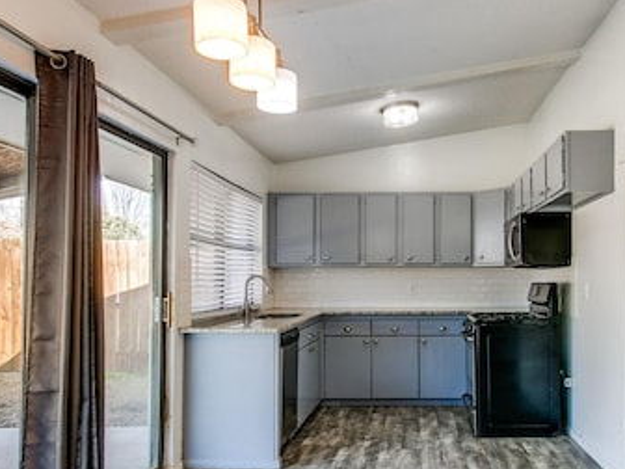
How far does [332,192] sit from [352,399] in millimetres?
2189

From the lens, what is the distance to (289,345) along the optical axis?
391 cm

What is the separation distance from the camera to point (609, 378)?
119 inches

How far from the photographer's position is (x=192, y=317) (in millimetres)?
3910

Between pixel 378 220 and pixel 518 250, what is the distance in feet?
5.48

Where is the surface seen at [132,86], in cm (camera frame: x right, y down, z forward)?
(-93, -78, 312)

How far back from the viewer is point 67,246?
234 centimetres

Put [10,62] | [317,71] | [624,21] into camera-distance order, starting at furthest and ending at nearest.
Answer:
[317,71], [624,21], [10,62]

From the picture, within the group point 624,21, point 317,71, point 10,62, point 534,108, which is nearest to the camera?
point 10,62

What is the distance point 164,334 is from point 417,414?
2502mm

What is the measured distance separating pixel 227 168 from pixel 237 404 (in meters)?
1.95

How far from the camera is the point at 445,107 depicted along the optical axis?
4.70m

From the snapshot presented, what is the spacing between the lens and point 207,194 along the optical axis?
14.1ft

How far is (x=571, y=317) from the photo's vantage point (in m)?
3.86

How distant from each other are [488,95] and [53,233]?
140 inches

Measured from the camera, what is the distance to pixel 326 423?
4.59m

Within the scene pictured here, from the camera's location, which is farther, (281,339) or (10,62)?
(281,339)

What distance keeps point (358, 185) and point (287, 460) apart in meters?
3.11

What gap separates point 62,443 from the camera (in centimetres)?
227

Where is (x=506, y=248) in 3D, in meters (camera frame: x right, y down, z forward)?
(1.99, 0.14, 5.07)

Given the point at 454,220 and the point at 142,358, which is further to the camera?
the point at 454,220

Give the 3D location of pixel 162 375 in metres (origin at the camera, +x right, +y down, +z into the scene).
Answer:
(-0.91, 0.90, 3.48)

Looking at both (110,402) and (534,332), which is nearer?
(110,402)
